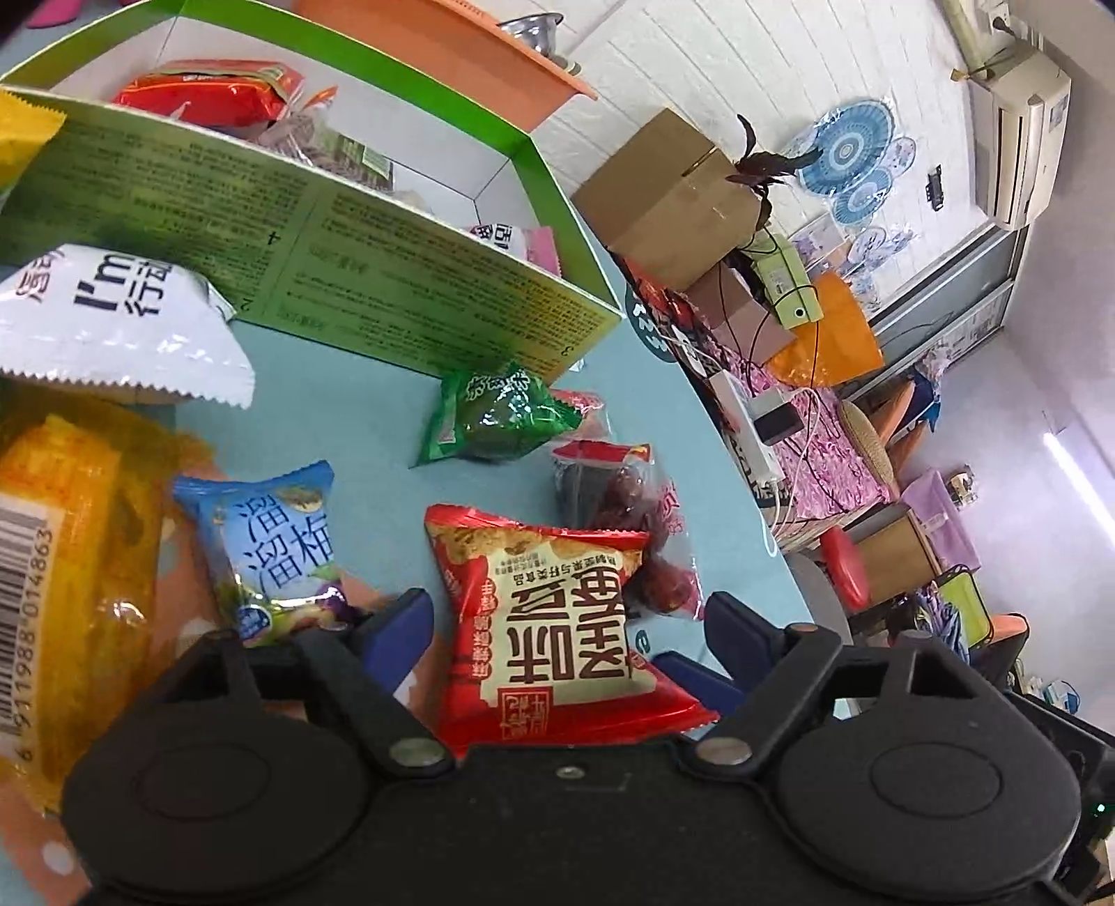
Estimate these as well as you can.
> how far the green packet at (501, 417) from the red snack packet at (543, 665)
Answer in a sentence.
The distance separating the green packet at (501, 417) and the red snack packet at (543, 665) is roughly 88 mm.
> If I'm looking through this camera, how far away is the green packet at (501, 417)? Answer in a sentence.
Relative to the camera, the green packet at (501, 417) sits at a depth of 181 mm.
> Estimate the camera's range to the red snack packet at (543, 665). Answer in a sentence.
Along the camera's viewing axis, the red snack packet at (543, 665) is 135 mm out.
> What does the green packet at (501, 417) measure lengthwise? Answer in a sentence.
The object referred to as the green packet at (501, 417) is roughly 54 mm long.
